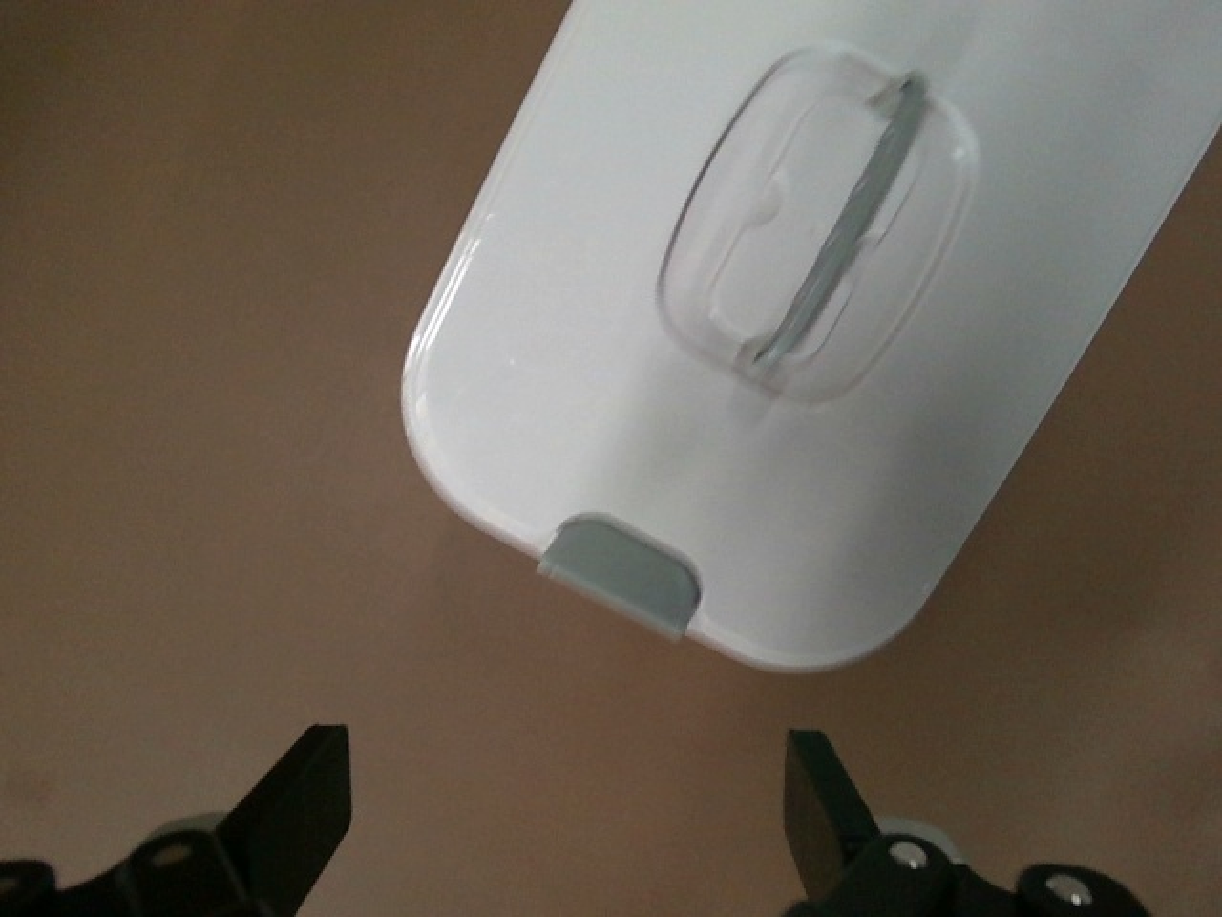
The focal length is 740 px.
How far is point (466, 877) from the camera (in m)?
0.479
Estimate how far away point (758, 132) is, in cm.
27.1
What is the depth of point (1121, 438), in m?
0.430
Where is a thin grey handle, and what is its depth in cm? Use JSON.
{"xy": [905, 94], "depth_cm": 26.7}
